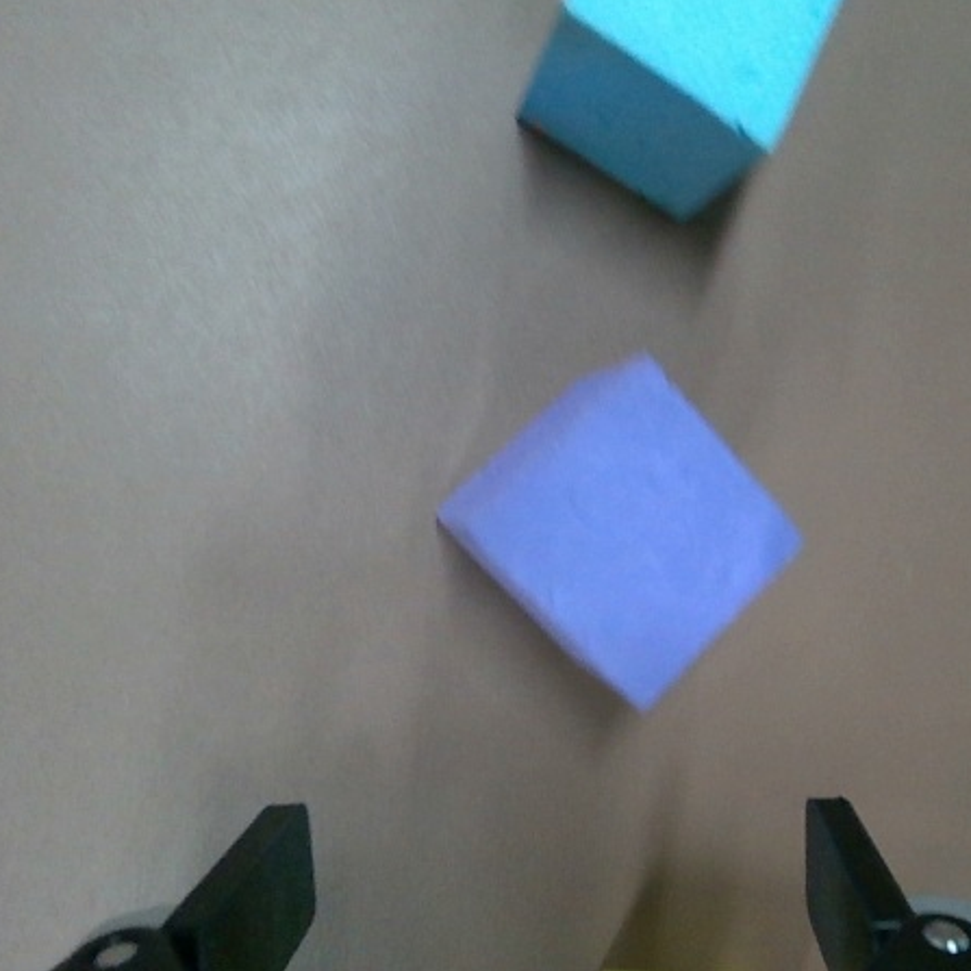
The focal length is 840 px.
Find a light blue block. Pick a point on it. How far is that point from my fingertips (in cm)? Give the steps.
Where the fingertips would meet: pixel (559, 811), depth ≈ 16.4 cm
Light blue block: pixel (613, 518), depth ≈ 19.6 cm
Ahead = object depth − fingertip depth = 19.6 − 16.4 = 3.2 cm
Right of the fingertips ≈ 1.0 cm
Down from the fingertips ≈ -5.7 cm
Straight-line distance = √(ahead² + right² + down²) = √(3.2² + 1.0² + (-5.7)²) = 6.6 cm
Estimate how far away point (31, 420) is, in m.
0.208
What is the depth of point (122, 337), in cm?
21.4
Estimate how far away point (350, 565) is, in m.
0.233
